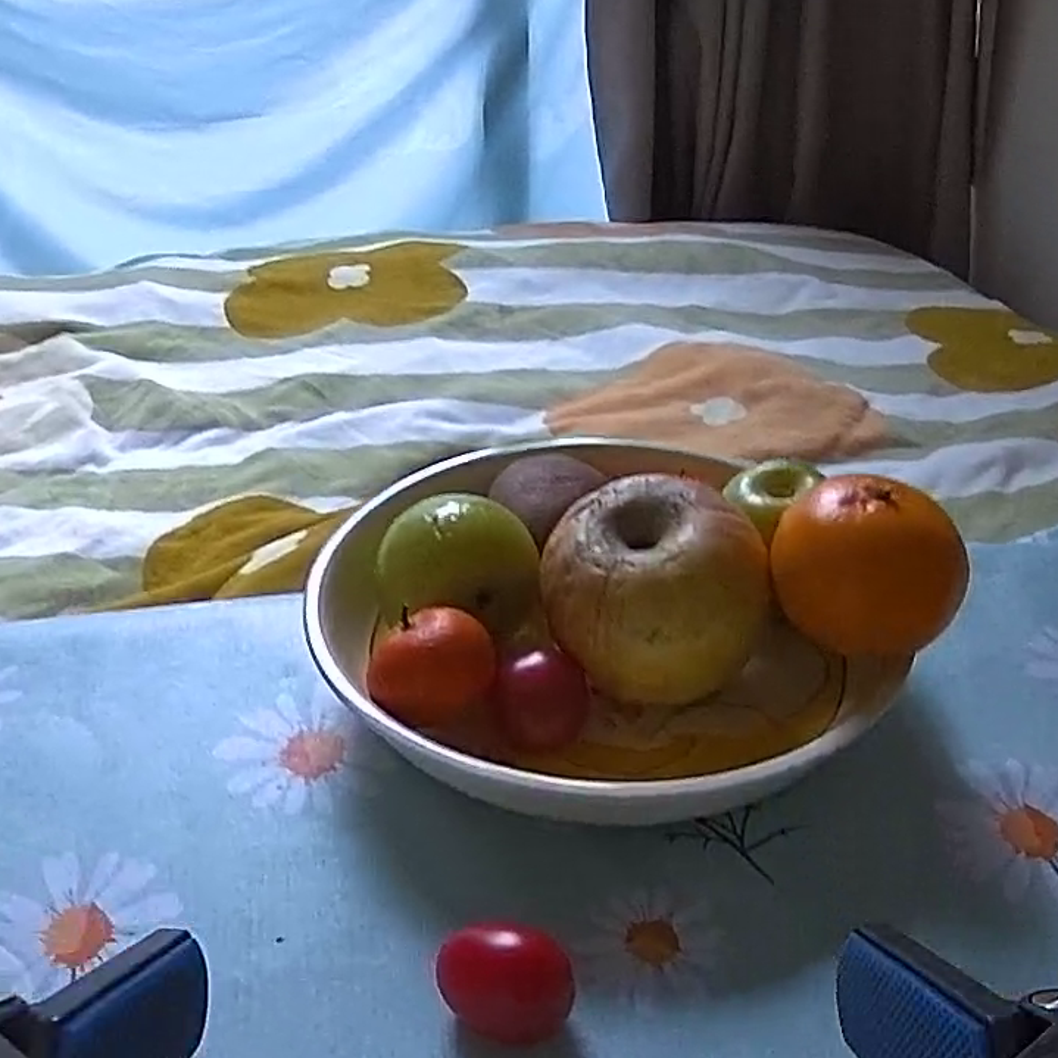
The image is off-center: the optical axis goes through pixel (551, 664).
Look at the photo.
Operator: how far is the big yellowish apple from the camera along each axis (x right, y down, z forward)? give three numbers in millimeters.
Robot: (38, -30, 312)
